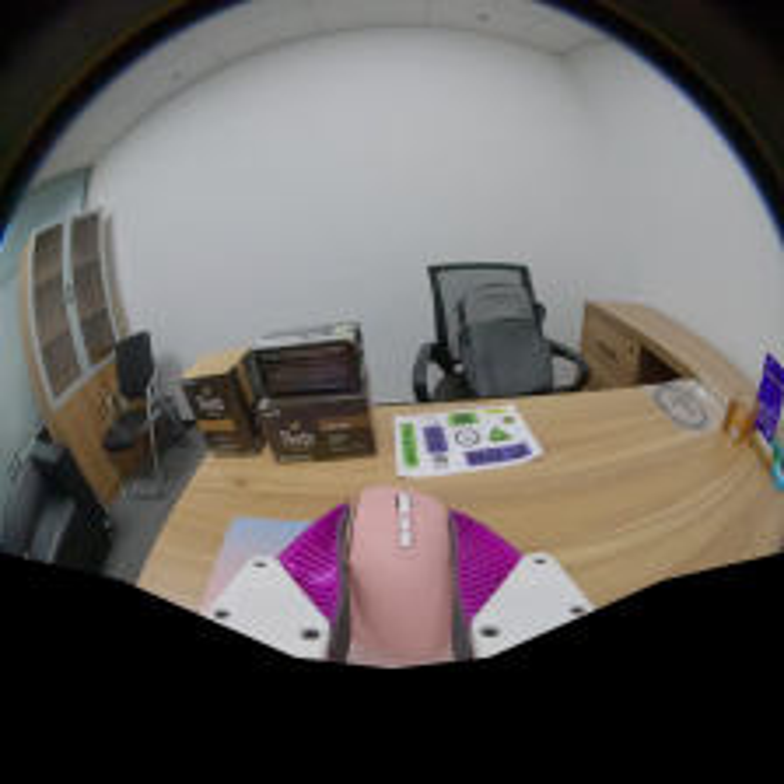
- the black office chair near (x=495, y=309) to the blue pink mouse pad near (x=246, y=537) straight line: 100 centimeters.
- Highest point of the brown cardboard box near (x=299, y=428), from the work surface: 10 centimeters.
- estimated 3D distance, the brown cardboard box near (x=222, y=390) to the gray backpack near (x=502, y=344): 88 centimeters.
